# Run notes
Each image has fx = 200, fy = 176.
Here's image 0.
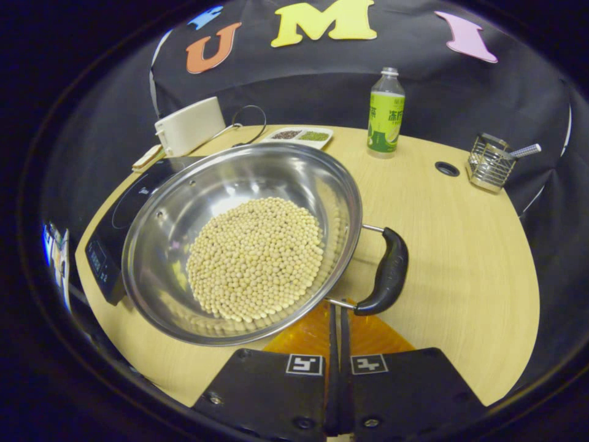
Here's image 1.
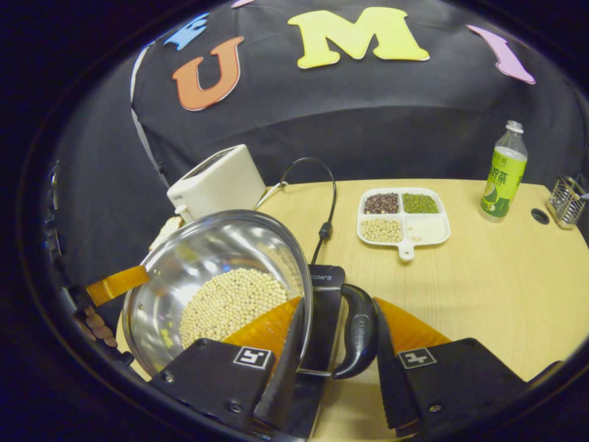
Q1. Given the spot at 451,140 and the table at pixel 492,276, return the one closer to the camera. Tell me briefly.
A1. Closer: the table at pixel 492,276

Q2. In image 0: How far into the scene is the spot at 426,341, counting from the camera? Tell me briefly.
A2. Estimated at 11.7 centimetres.

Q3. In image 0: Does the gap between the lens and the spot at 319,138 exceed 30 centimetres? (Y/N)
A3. Y

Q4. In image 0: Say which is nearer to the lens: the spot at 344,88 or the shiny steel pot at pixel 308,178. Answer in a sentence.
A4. It looks like the shiny steel pot at pixel 308,178 is nearer.

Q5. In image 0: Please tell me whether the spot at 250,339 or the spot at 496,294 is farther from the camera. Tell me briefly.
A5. The spot at 496,294 is more distant.

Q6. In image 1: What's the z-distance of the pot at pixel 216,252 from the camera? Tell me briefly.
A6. 25.3 centimetres from the camera.

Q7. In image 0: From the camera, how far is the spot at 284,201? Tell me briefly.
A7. 24.3 centimetres from the camera.

